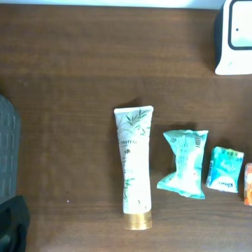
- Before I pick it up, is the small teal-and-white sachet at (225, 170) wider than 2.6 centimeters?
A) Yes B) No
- A)
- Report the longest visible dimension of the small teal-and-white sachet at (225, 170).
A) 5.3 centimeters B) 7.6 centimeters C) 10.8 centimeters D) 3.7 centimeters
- B)
